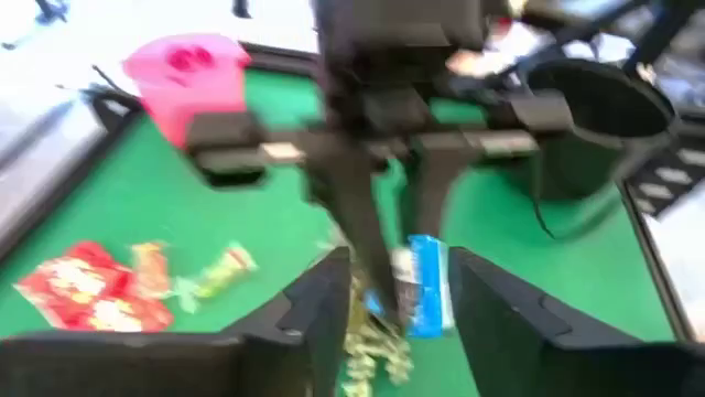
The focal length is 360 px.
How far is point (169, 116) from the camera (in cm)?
44.4
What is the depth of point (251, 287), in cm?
37.9
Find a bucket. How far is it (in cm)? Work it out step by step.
Location: (622, 110)
Endpoints: (584, 198), (604, 64)
Size in pixels = √((604 - 584)² + (198 - 64)²) = 135 px
True size ≈ 18.2 cm
Depth = focal length × true size / size in pixels = 360 × 18.2 / 135 = 48.5 cm
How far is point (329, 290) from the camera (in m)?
0.077
